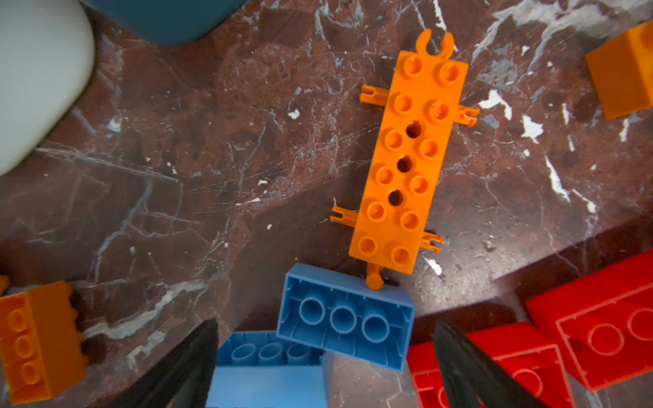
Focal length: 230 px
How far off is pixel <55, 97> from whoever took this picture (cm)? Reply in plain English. The photo places pixel <55, 97> at a depth of 14.0 cm.
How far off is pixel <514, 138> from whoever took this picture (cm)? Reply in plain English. The photo places pixel <514, 138> at a depth of 12.0 cm.
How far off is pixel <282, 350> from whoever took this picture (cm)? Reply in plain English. The photo places pixel <282, 350> at a depth of 12.7 cm.
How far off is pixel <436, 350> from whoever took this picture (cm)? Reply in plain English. The photo places pixel <436, 350> at a depth of 9.2 cm.
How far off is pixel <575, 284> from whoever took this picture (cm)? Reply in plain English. The photo places pixel <575, 284> at a depth of 11.1 cm.
